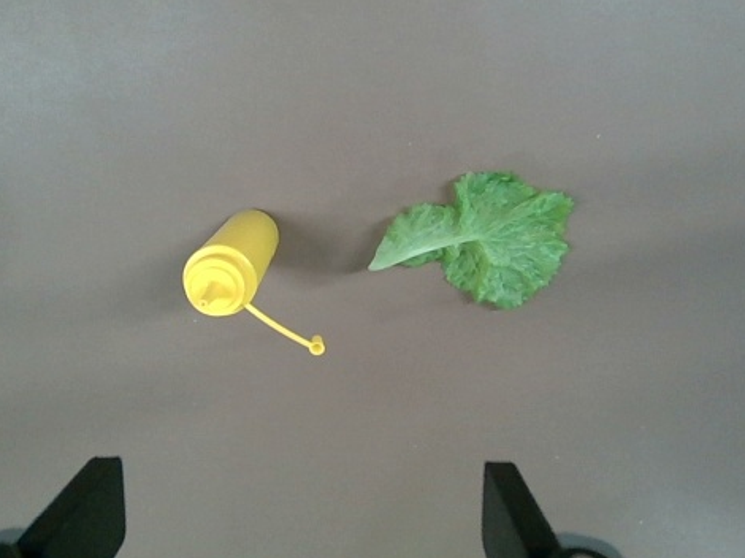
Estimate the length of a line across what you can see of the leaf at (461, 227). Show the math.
Real span ≈ 14.2 cm
Endpoints: (404, 211), (562, 257)
Span in the image = √((562 - 404)² + (257 - 211)²) = 165 px
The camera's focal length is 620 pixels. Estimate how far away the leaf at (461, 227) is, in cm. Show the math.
Depth = focal length × real span / span in the image = 620 × 14.2 / 165 = 53.4 cm
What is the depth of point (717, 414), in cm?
57.9
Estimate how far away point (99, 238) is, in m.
0.53
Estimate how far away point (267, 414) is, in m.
0.57
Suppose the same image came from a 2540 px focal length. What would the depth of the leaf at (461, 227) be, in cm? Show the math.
Depth = focal length × real span / span in the image = 2540 × 14.2 / 165 = 218.6 cm
